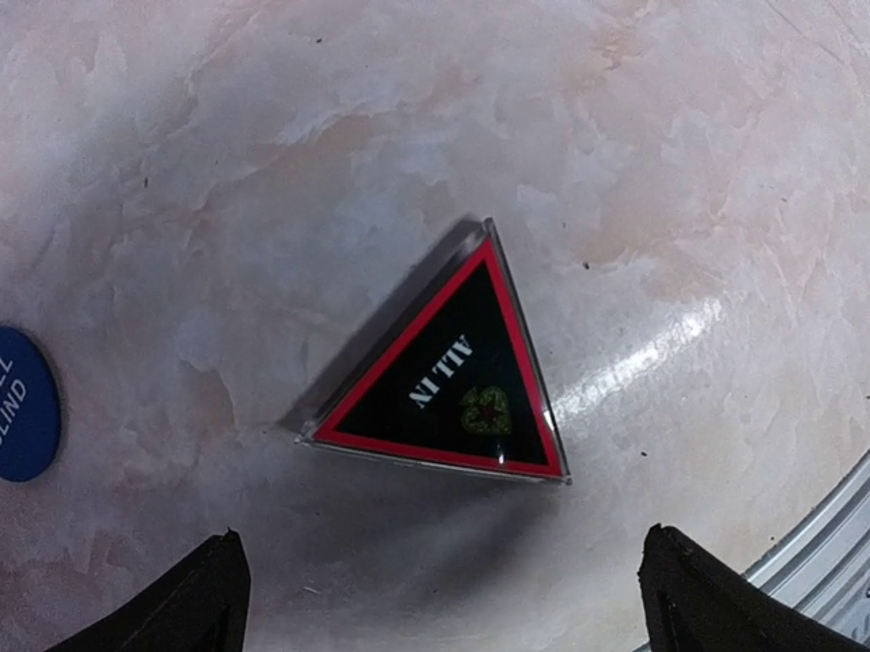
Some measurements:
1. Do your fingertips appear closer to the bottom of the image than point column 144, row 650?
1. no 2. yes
1
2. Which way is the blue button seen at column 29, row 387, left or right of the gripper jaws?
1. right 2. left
2
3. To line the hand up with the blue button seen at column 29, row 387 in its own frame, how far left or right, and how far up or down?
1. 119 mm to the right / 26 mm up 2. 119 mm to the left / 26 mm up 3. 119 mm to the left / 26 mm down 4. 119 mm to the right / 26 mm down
2
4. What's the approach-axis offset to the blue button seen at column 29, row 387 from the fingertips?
23 mm
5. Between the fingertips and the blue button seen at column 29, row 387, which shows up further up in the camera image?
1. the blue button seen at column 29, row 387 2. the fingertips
1
